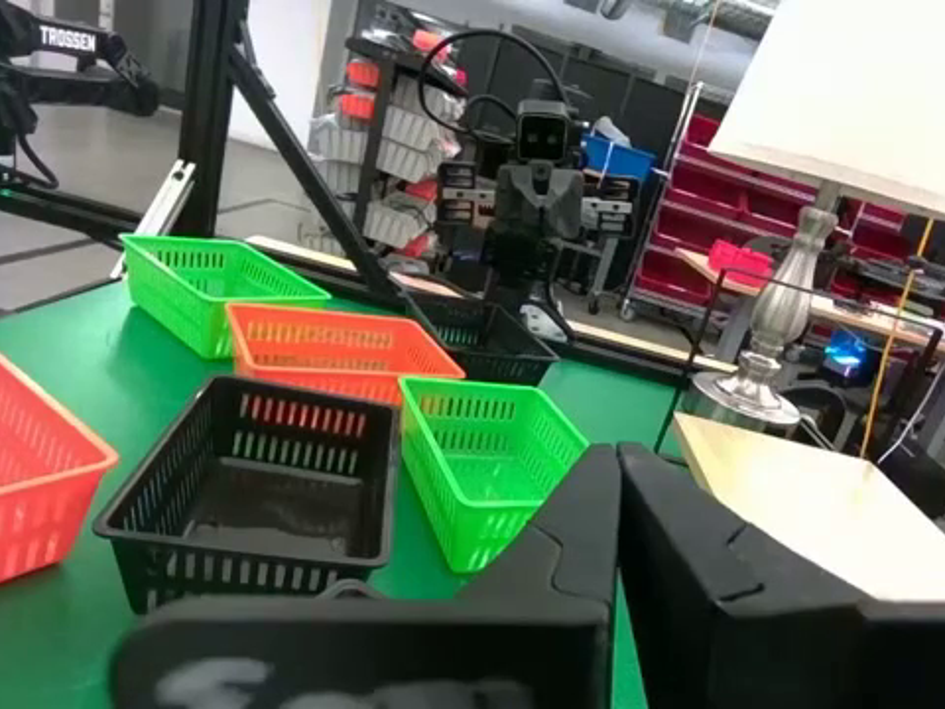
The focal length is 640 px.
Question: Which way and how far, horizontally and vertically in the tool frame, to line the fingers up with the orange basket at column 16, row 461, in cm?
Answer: left: 26.5 cm, then down: 9.6 cm

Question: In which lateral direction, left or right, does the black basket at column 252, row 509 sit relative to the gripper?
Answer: left

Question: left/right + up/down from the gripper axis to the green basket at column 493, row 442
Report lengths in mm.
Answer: left: 52 mm, then down: 168 mm

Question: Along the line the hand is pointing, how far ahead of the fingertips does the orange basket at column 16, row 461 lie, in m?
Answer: 0.169 m

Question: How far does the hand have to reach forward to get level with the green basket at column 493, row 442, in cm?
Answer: 32.6 cm

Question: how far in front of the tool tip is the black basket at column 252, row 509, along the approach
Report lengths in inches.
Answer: 8.0 in

